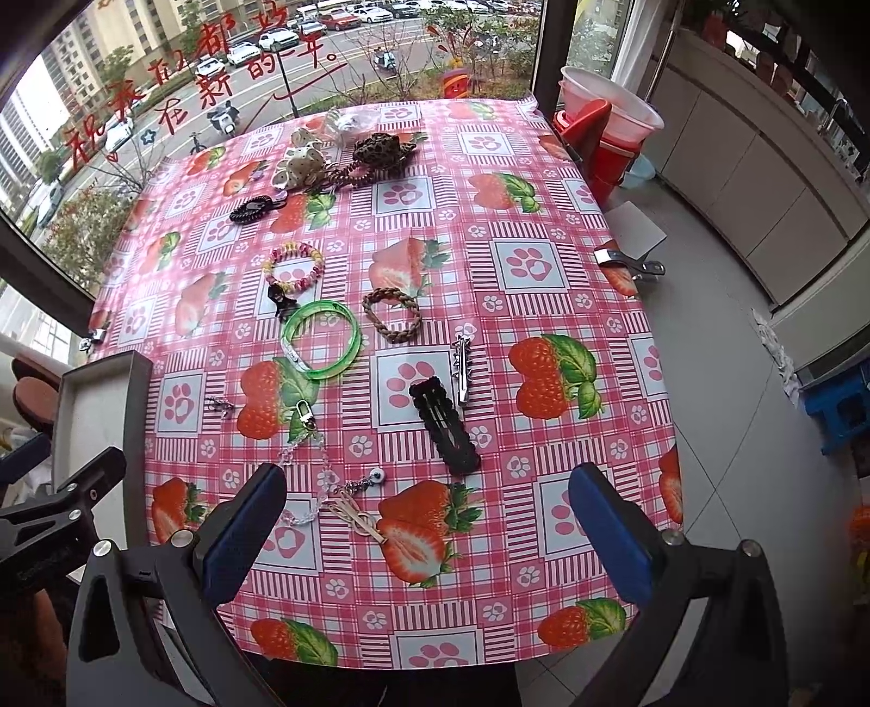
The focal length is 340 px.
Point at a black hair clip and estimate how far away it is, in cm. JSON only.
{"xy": [439, 416], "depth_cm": 27.0}
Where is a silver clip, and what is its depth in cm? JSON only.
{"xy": [306, 418], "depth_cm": 27.3}
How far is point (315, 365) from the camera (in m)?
0.294
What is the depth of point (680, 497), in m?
0.234
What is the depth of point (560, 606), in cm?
21.3
